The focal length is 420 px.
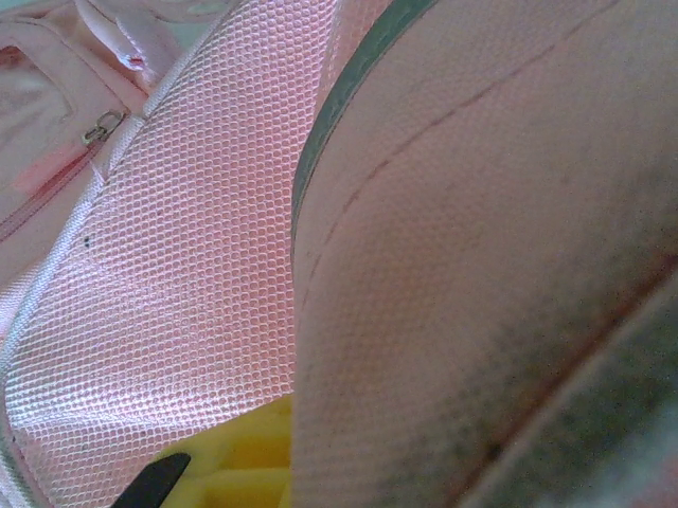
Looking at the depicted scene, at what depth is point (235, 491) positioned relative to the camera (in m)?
0.057

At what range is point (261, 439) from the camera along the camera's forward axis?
69 millimetres

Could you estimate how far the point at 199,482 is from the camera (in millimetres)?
57

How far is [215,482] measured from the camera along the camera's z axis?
57 millimetres

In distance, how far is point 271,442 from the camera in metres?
0.069

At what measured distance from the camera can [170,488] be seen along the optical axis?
0.182 ft
